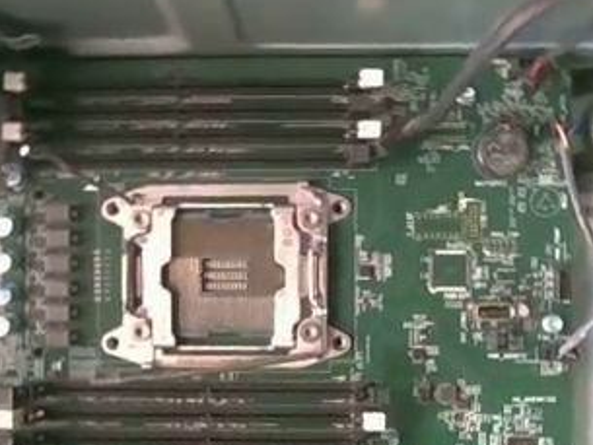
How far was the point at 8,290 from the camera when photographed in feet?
1.035

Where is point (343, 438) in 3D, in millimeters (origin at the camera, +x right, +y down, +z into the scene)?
(19, 88, 308)

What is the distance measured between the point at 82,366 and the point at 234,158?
10.8 centimetres

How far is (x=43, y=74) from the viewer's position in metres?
0.325

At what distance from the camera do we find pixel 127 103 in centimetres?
32.3

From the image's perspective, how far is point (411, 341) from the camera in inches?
12.40

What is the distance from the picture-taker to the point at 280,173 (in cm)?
32.1

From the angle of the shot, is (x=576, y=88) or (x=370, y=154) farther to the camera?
(x=576, y=88)

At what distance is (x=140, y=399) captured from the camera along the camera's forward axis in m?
0.316

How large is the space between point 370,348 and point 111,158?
0.134 m

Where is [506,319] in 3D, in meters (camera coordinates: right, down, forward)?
(0.086, 0.040, 0.313)

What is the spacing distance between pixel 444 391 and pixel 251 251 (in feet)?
0.322

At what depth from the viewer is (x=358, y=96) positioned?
0.309 m

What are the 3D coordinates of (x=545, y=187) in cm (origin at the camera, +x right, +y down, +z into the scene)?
(10.3, -1.4, 31.9)

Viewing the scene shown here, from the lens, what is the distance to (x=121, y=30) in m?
0.306

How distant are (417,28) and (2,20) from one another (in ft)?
0.519

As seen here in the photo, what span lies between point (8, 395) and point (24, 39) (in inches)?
5.58

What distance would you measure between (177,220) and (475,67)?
5.35 inches

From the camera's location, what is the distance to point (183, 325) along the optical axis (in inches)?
12.41
